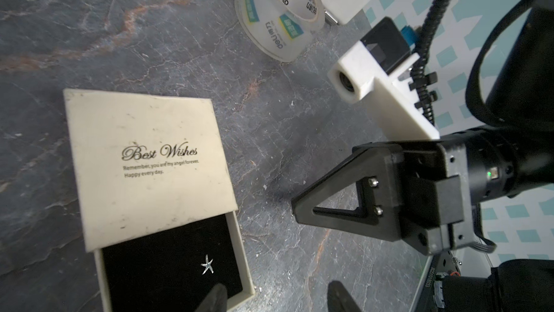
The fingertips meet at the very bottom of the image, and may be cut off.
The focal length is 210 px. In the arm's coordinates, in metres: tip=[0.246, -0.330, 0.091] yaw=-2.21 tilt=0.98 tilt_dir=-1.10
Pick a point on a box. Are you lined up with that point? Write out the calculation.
Box: pixel (157, 203)
Where the gripper would land if lowered straight down: (218, 284)
Offset right in the picture ≈ -0.052 m
Offset up in the picture ≈ 0.043 m
Picture right, in the arm's axes = (cos(yaw), sin(yaw)) = (cos(-2.21), sin(-2.21)) = (-0.597, -0.803)
Picture up, in the arm's axes = (-sin(yaw), cos(yaw)) = (0.803, -0.597)
Move = offset right × picture right + offset up × picture up = -0.052 × (-0.597, -0.803) + 0.043 × (0.803, -0.597) = (0.066, 0.016) m
Target = tip + move = (0.246, -0.330) + (0.066, 0.016) = (0.312, -0.314) m
Distance to move = √(0.066² + 0.016²) = 0.068 m
Lined up (within 0.02 m)? 0.068 ≥ 0.02, so no
